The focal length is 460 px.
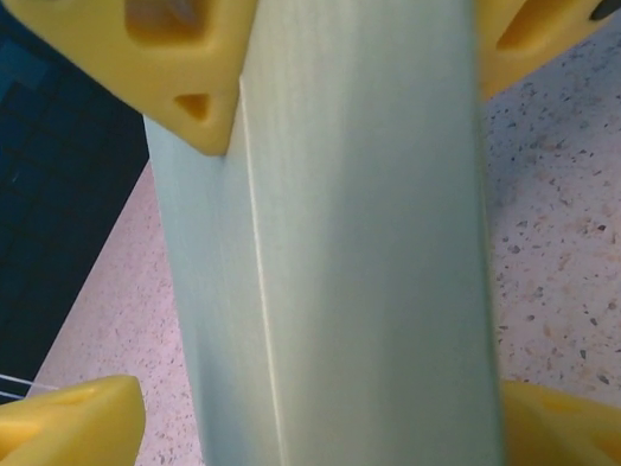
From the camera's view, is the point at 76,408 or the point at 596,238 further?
the point at 596,238

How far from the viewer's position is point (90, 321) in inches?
18.64

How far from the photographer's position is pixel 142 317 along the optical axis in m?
0.378

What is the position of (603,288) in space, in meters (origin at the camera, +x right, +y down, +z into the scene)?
(0.086, 0.016, 0.135)

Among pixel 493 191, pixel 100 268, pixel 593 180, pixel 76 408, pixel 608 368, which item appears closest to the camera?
pixel 76 408

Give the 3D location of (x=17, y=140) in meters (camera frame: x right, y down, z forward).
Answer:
(-0.322, -0.101, 0.498)

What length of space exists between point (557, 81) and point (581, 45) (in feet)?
0.053

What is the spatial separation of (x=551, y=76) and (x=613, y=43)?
22mm

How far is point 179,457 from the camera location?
255 millimetres

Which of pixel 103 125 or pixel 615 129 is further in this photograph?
pixel 103 125

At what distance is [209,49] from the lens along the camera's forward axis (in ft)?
0.174

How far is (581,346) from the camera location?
0.133 meters

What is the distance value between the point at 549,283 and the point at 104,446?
5.23 inches

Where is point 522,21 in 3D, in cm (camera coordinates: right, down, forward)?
(3.2, -3.2, 7.0)

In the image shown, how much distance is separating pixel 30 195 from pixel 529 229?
1.730ft

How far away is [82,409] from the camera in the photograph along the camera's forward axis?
2.92 inches

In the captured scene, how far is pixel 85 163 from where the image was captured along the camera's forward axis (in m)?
0.539

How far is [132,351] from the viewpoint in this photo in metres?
0.364

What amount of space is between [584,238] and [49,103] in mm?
547

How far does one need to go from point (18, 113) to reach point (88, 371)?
11.53 inches

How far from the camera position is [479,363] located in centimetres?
5.1

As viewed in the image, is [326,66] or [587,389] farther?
[587,389]

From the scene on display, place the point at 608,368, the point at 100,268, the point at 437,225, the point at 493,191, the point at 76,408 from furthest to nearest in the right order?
the point at 100,268
the point at 493,191
the point at 608,368
the point at 76,408
the point at 437,225
